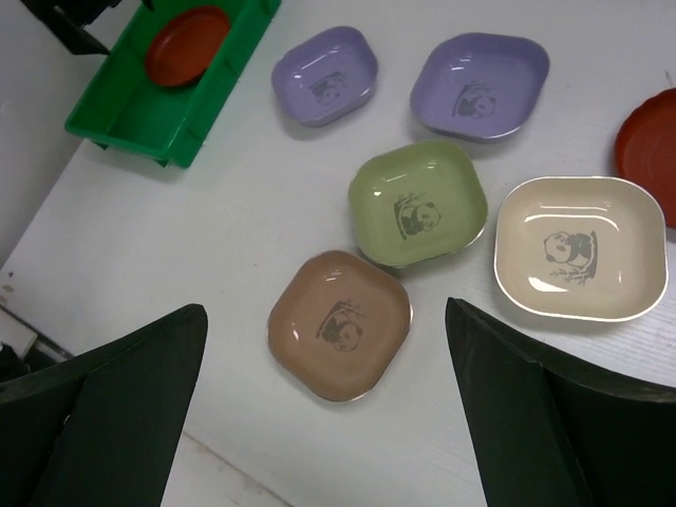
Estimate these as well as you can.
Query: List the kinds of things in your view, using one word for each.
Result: Plates, bin, table, gripper
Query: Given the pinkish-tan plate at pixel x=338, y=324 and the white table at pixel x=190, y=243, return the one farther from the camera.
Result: white table
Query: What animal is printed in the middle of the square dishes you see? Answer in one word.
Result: Panda
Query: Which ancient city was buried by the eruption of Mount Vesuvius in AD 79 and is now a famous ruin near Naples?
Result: Pompeii
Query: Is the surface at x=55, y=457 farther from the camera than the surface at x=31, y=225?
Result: no
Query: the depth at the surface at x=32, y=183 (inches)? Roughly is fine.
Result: 29
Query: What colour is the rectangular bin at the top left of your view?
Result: The bin is green.
